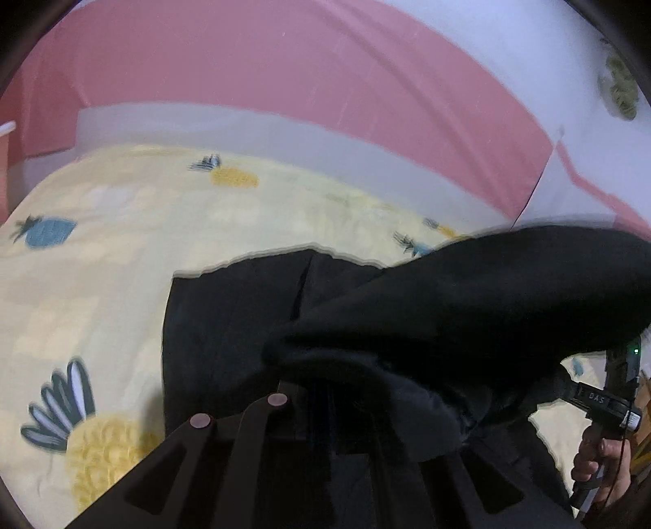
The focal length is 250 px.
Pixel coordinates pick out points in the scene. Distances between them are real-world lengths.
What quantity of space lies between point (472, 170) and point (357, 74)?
496 mm

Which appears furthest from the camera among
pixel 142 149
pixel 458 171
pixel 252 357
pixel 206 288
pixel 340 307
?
pixel 458 171

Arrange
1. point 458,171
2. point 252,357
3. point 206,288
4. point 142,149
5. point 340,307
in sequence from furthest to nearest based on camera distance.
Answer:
point 458,171 → point 142,149 → point 206,288 → point 252,357 → point 340,307

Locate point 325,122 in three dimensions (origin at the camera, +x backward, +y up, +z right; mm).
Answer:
(-560, 420, 7)

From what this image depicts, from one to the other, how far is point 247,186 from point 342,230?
9.18 inches

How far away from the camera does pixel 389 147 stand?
623 mm

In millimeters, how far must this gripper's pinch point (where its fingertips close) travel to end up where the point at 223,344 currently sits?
95

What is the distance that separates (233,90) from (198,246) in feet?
1.50

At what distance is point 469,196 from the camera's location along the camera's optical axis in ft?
2.45

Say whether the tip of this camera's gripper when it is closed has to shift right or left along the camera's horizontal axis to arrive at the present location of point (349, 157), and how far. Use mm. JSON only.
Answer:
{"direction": "right", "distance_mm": 74}

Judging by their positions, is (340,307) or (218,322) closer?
(340,307)

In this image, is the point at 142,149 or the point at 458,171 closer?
the point at 142,149

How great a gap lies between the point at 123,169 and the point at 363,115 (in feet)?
2.00

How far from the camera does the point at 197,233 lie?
13.56 inches

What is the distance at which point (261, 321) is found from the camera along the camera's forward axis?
0.20 metres

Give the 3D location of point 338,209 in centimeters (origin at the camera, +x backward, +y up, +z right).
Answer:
(-60.4, 18.2, 3.9)

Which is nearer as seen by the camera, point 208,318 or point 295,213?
point 208,318

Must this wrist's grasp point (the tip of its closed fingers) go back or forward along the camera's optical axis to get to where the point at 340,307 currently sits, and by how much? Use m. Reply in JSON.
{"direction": "back", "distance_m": 0.022}

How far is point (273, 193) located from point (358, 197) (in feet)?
0.89

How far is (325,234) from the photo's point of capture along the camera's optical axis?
1.604 feet

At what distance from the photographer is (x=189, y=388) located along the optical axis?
15.1 centimetres

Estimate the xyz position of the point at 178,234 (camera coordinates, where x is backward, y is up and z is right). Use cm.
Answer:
(-32.4, 7.1, -21.4)

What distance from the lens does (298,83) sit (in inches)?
18.95

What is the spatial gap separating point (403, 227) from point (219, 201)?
0.50 metres

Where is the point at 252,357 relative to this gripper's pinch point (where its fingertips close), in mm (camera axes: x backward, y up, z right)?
(-46, -21, -52)

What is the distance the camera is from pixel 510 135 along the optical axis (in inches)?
23.23

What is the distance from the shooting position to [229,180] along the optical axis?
1.636 feet
